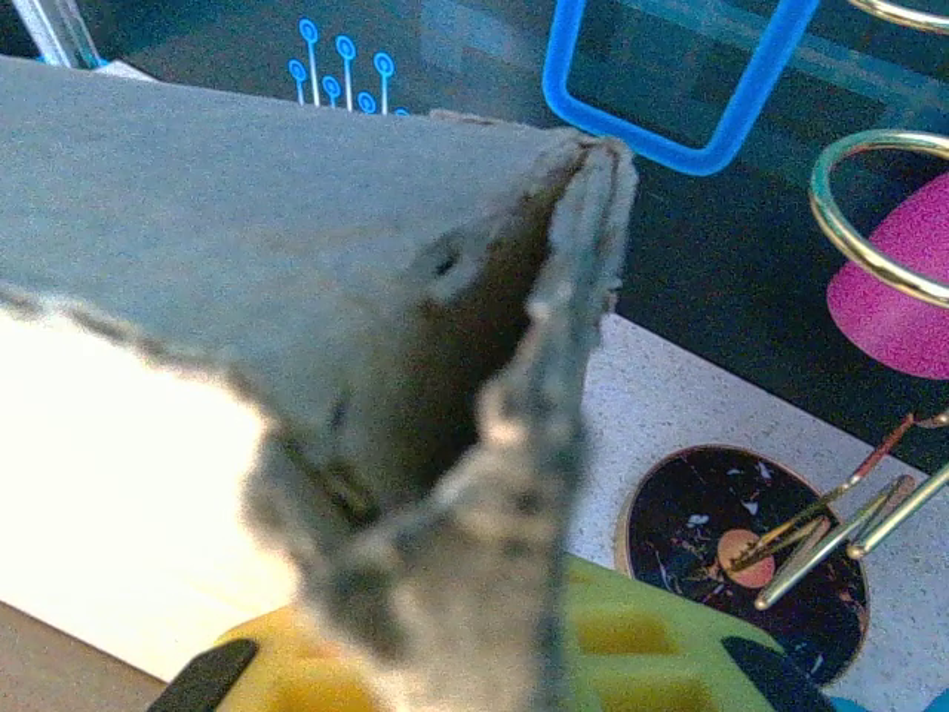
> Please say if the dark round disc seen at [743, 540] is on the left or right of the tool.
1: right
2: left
1: right
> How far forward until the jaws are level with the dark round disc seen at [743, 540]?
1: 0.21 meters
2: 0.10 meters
1: 0.21 meters
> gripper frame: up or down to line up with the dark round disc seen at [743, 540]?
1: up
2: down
2: down
